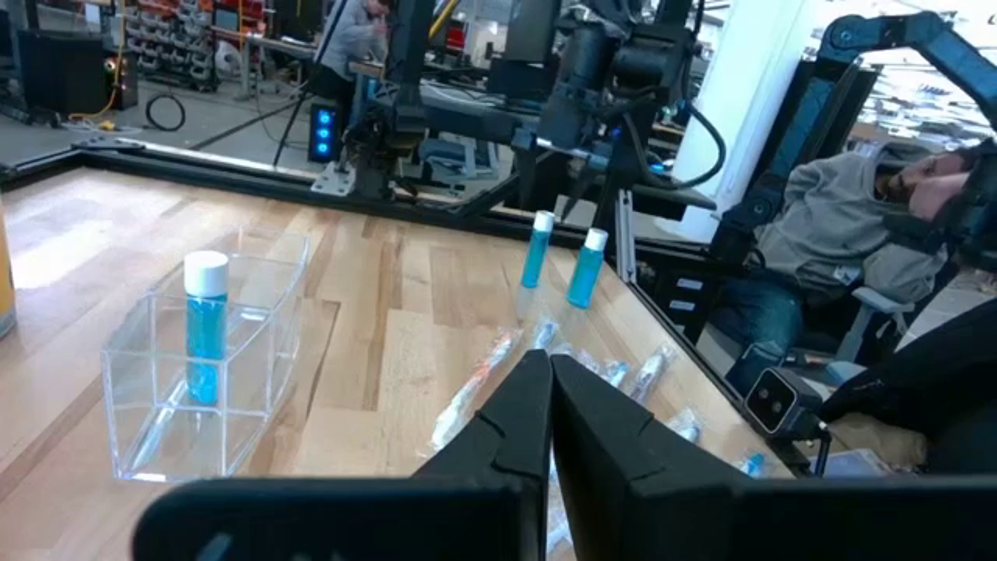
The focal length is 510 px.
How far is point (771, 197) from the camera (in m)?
0.832
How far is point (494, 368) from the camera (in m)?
0.423
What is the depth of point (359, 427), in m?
0.330
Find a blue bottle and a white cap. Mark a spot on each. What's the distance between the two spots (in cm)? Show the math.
Blue bottle: pixel (546, 217), depth: about 59.1 cm
White cap: pixel (206, 264), depth: about 29.2 cm
Offset across the image: about 23.3 cm
Depth offset = 59.1 - 29.2 = 29.9 cm
Straight-line distance = sqrt(offset across the image^2 + depth offset^2) = sqrt(23.3^2 + 29.9^2) = 37.9 cm
